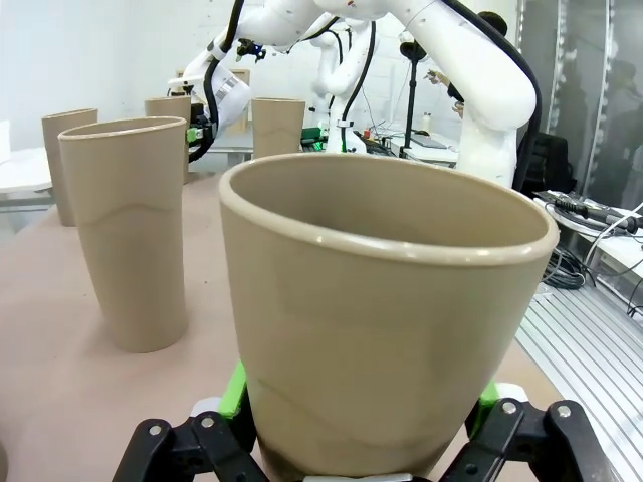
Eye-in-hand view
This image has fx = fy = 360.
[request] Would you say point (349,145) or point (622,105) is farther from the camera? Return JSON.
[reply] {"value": "point (622,105)"}
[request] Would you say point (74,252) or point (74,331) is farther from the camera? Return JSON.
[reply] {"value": "point (74,252)"}
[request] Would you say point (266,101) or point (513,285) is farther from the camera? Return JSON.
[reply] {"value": "point (266,101)"}
